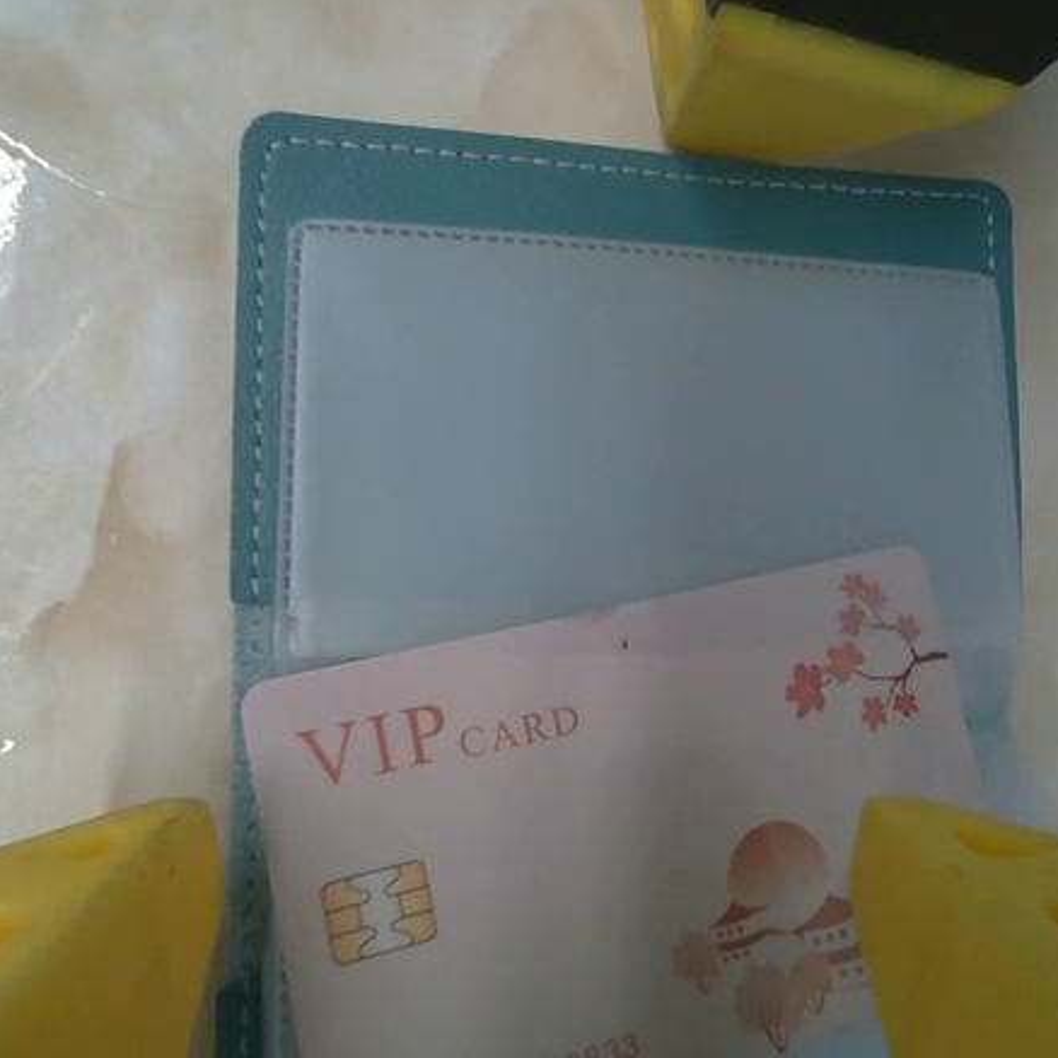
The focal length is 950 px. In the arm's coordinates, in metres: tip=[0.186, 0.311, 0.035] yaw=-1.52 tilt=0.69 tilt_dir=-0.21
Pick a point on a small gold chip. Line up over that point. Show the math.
Small gold chip: pixel (382, 916)
Going straight down, the gripper lands at: (515, 830)
Offset right in the image ≈ -0.014 m
Offset up in the image ≈ -0.009 m
Image right, in the arm's axes = (cos(yaw), sin(yaw)) = (cos(-1.52), sin(-1.52)) = (0.051, -0.999)
Image up, in the arm's axes = (-sin(yaw), cos(yaw)) = (0.999, 0.051)
Move = offset right × image right + offset up × image up = -0.014 × (0.051, -0.999) + (-0.009) × (0.999, 0.051) = (-0.010, 0.014) m
Target = tip + move = (0.186, 0.311) + (-0.010, 0.014) = (0.176, 0.325) m
Length of the move = √((-0.010)² + 0.014²) = 0.017 m
Already lined up (within 0.02 m)? 0.017 < 0.02, so yes
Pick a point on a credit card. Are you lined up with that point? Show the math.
Credit card: pixel (607, 795)
Going straight down, the gripper lands at: (515, 830)
Offset right in the image ≈ 0.010 m
Offset up in the image ≈ 0.003 m
Image right, in the arm's axes = (cos(yaw), sin(yaw)) = (cos(-1.52), sin(-1.52)) = (0.051, -0.999)
Image up, in the arm's axes = (-sin(yaw), cos(yaw)) = (0.999, 0.051)
Move = offset right × image right + offset up × image up = 0.010 × (0.051, -0.999) + 0.003 × (0.999, 0.051) = (0.004, -0.010) m
Target = tip + move = (0.186, 0.311) + (0.004, -0.010) = (0.190, 0.301) m
Length of the move = √(0.004² + (-0.010)²) = 0.011 m
Lined up (within 0.02 m)? 0.011 < 0.02, so yes
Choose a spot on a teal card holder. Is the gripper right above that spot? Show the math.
Teal card holder: pixel (631, 361)
Going straight down, the gripper lands at: (515, 830)
Offset right in the image ≈ 0.017 m
Offset up in the image ≈ 0.059 m
Image right, in the arm's axes = (cos(yaw), sin(yaw)) = (cos(-1.52), sin(-1.52)) = (0.051, -0.999)
Image up, in the arm's axes = (-sin(yaw), cos(yaw)) = (0.999, 0.051)
Move = offset right × image right + offset up × image up = 0.017 × (0.051, -0.999) + 0.059 × (0.999, 0.051) = (0.060, -0.014) m
Target = tip + move = (0.186, 0.311) + (0.060, -0.014) = (0.246, 0.297) m
Length of the move = √(0.060² + (-0.014)²) = 0.062 m
Lined up (within 0.02 m)? 0.062 ≥ 0.02, so no
